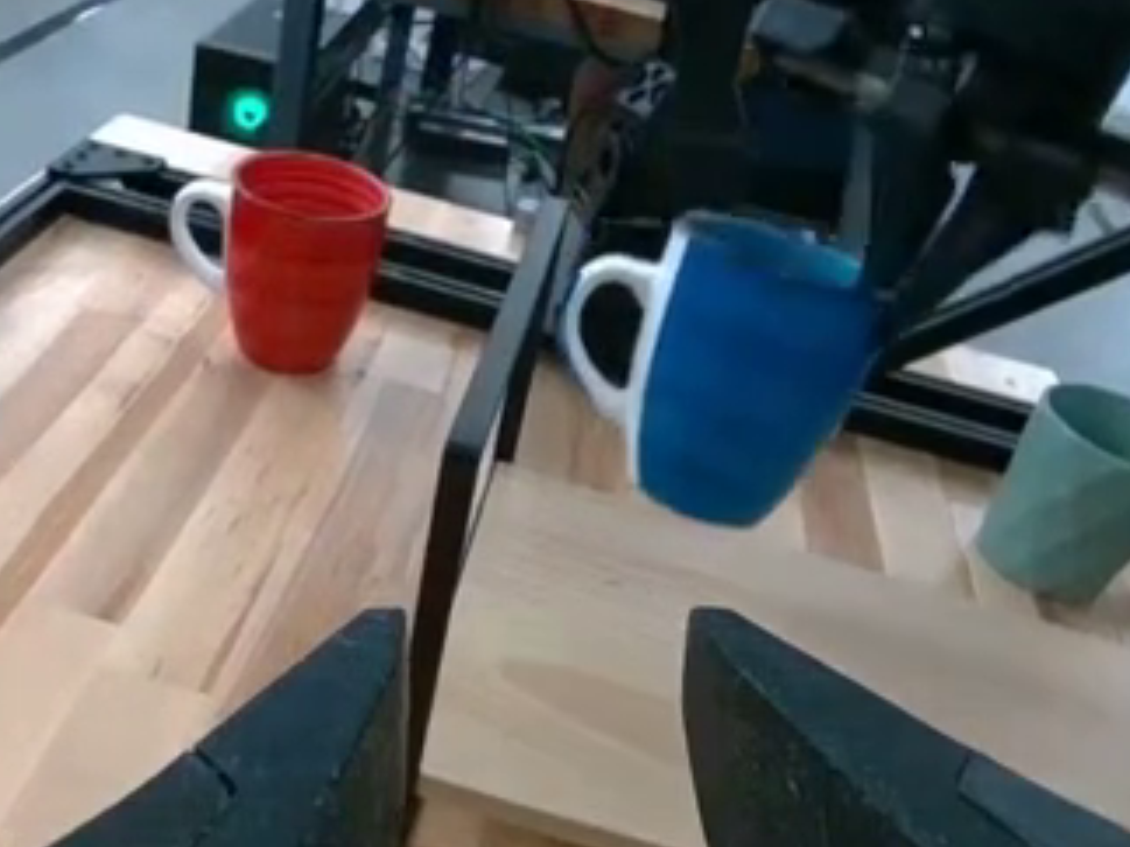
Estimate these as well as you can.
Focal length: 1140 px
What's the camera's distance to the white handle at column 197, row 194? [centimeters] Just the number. 68.2
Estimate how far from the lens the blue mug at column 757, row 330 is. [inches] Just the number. 15.8
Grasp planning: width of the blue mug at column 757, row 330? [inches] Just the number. 4.5
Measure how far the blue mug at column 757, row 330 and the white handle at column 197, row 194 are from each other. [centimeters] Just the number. 40.1
